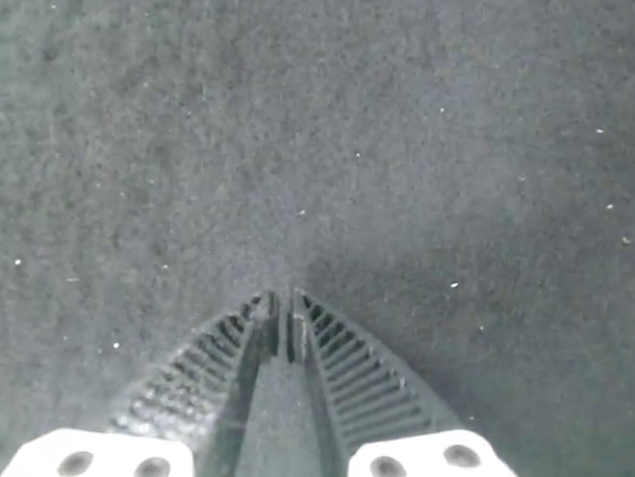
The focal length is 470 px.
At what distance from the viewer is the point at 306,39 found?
0.136 metres

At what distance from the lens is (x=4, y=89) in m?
0.142

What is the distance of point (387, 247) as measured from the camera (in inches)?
5.30

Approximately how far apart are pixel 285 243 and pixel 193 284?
3.0 centimetres

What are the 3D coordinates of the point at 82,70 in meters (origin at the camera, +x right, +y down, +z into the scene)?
(-0.070, -0.051, 0.141)

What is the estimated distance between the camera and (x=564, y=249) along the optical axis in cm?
13.2

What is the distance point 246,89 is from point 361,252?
5.8 centimetres

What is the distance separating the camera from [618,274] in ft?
0.431

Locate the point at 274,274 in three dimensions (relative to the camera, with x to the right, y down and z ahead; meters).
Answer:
(-0.013, 0.010, 0.137)

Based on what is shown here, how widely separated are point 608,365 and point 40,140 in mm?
176

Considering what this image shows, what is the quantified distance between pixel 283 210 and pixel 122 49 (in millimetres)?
68

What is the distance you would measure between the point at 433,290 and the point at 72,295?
10.6 centimetres

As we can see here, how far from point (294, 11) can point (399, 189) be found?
60mm

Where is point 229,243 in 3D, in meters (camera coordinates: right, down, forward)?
(-0.026, 0.001, 0.138)

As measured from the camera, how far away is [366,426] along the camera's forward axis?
87 mm

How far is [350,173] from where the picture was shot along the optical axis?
5.33 inches

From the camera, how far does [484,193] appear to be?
13.2 cm

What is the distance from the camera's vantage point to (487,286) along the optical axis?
133mm
